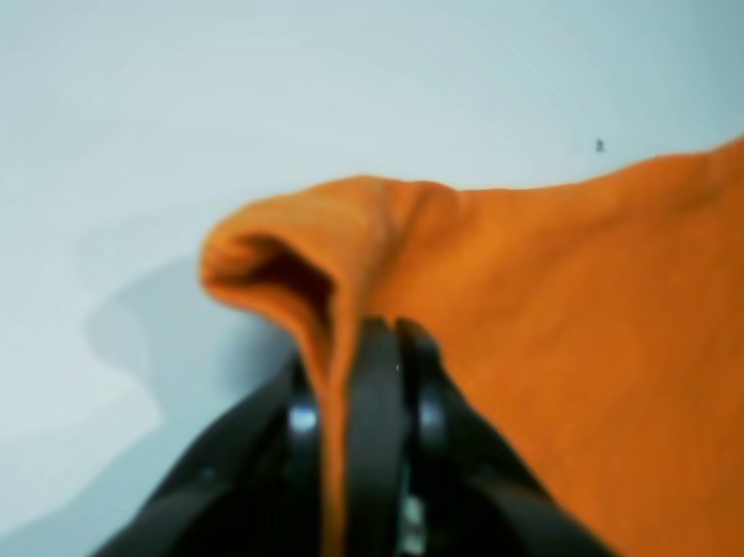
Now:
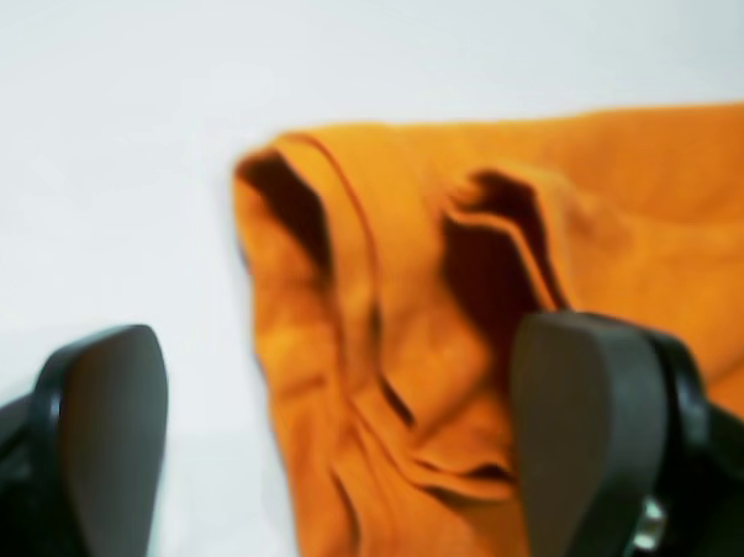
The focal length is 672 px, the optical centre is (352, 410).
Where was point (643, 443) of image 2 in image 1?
moved
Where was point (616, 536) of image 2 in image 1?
on the gripper
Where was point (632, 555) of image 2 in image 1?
on the gripper
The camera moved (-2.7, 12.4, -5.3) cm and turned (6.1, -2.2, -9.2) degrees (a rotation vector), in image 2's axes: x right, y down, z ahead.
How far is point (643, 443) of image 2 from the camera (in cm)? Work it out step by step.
In image 1: it moved, so can't triangulate
Estimated depth: about 7.3 cm
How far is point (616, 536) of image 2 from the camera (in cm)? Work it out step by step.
In image 1: it moves with the camera, so can't triangulate
Estimated depth: about 7.8 cm
